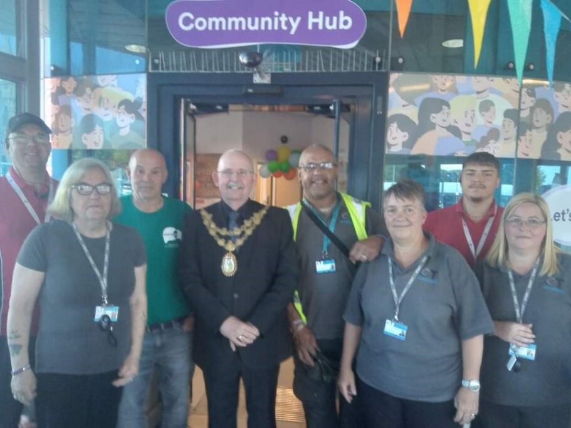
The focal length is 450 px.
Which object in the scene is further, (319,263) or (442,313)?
(319,263)

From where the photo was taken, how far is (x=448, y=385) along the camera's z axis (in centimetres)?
182

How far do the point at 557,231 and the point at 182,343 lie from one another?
2.68 metres

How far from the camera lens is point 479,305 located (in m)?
1.78

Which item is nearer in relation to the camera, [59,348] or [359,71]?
[59,348]

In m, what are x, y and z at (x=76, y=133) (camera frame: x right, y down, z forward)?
(-1.66, -0.64, 3.52)

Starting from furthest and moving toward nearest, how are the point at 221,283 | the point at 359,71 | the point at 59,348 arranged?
1. the point at 359,71
2. the point at 221,283
3. the point at 59,348

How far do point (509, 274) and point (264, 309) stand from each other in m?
1.05

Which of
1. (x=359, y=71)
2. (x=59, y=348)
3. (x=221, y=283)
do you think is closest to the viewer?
(x=59, y=348)

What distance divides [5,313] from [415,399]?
187cm

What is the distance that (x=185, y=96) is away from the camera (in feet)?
11.3

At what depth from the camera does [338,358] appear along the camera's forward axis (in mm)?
2309

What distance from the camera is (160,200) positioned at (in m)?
2.35

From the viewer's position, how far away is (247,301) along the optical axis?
2.06 m

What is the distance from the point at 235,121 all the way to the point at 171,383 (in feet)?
20.2

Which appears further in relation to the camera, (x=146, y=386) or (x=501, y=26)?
(x=501, y=26)

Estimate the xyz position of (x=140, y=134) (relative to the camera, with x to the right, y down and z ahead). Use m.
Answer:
(-1.13, -0.62, 3.46)

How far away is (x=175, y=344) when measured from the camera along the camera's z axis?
235cm

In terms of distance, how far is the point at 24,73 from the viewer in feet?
9.33

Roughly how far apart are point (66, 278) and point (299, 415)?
88.2 inches

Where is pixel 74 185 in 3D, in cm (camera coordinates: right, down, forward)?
(-83, -11, 175)

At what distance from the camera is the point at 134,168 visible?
226cm

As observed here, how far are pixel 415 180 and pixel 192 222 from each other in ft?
6.28
